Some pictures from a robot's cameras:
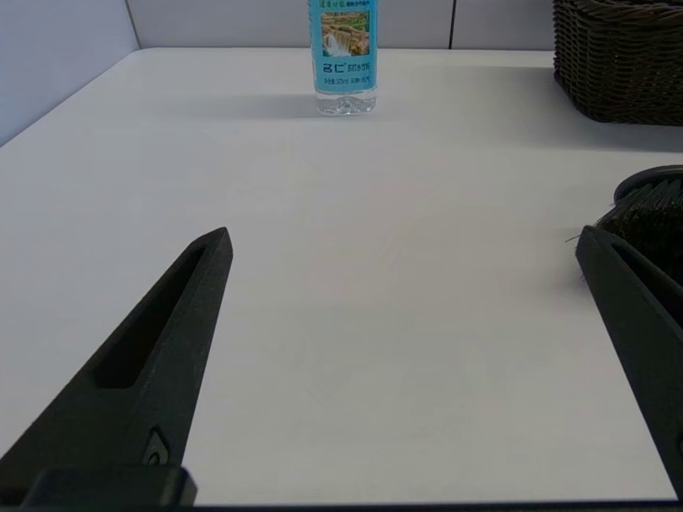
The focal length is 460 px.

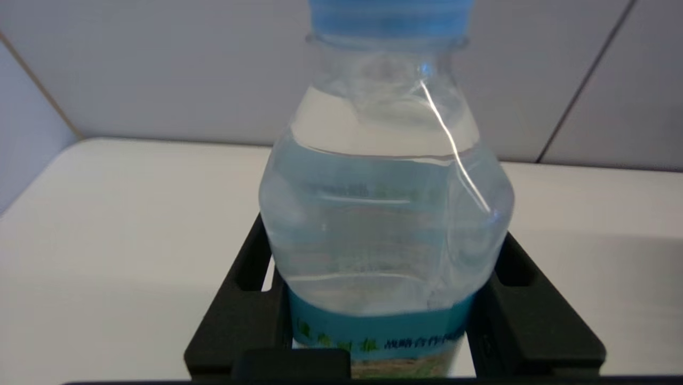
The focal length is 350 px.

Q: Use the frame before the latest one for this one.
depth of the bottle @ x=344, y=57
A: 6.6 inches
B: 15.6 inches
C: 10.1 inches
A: B
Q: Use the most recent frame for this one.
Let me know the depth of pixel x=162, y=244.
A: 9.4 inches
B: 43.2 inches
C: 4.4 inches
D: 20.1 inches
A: A
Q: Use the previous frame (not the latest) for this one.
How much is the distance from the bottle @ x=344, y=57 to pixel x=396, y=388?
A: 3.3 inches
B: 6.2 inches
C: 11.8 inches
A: C
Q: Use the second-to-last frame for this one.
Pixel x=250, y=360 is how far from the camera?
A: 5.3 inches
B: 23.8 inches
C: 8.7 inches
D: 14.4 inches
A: C
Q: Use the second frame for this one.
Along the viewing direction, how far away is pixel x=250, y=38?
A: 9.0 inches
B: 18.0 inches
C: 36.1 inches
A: A
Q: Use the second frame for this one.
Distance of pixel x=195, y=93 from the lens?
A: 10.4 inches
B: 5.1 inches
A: A
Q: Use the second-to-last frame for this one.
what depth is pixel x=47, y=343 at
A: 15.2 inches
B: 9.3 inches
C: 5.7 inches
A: B
